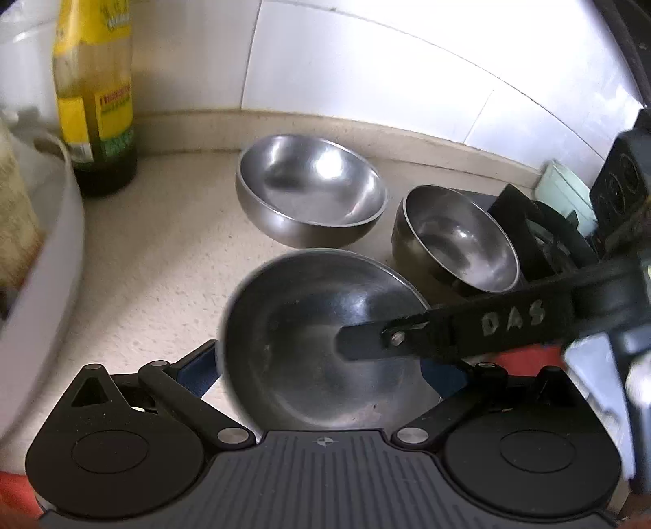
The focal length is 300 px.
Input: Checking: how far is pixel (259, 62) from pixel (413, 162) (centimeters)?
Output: Roughly 24.5cm.
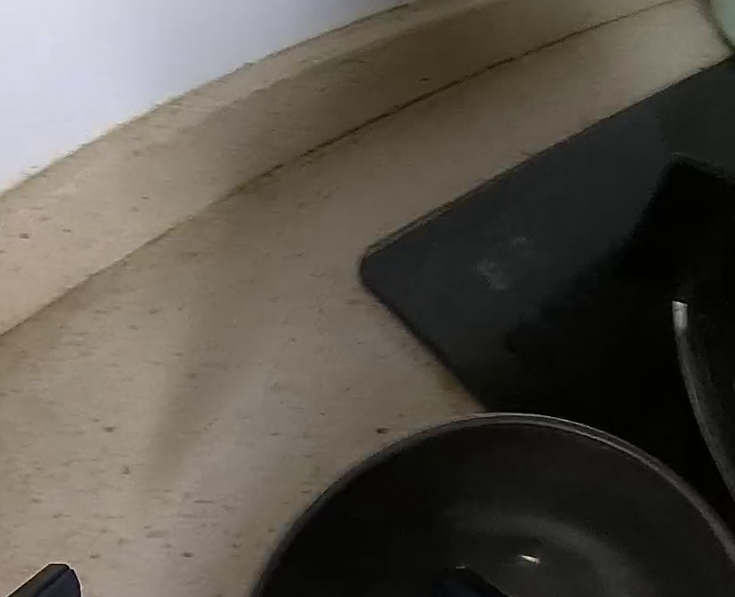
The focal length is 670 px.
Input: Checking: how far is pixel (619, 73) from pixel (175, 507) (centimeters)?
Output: Roughly 29.7cm.
